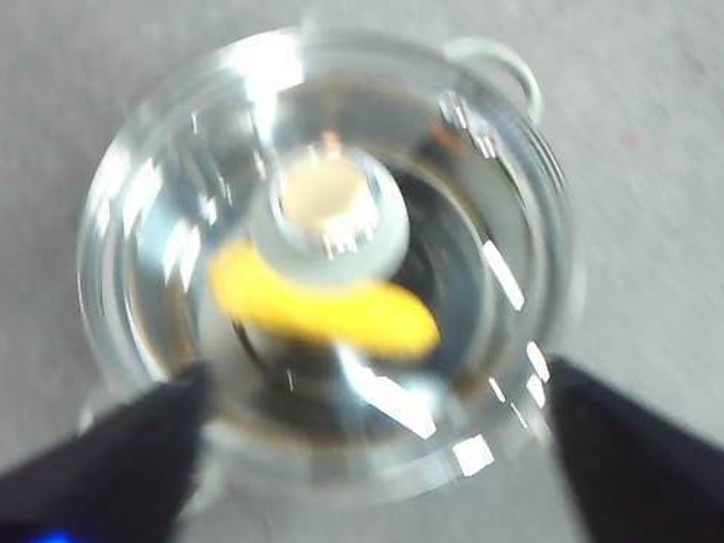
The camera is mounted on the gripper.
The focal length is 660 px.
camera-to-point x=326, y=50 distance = 365mm.
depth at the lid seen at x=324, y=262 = 284mm.
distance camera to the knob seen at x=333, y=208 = 275mm.
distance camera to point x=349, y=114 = 383mm.
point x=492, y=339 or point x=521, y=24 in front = Point x=492, y=339.
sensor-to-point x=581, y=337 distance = 457mm.
